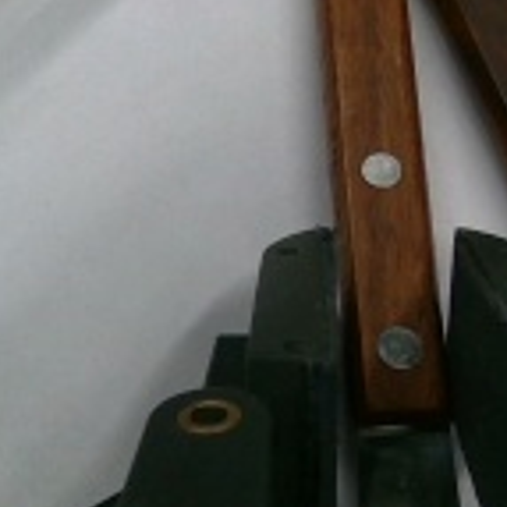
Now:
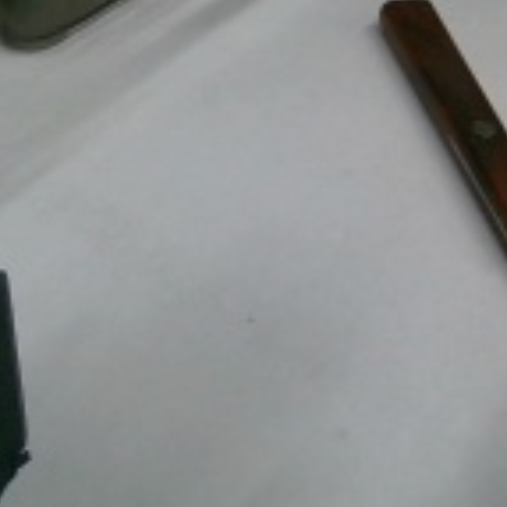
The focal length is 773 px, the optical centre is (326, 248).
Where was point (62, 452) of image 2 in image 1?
out of view
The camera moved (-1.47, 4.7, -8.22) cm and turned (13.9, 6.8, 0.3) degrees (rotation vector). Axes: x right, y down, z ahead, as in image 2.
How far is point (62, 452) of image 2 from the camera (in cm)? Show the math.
Same point in image 1: out of view, so can't triangulate
Depth ≈ 14.3 cm
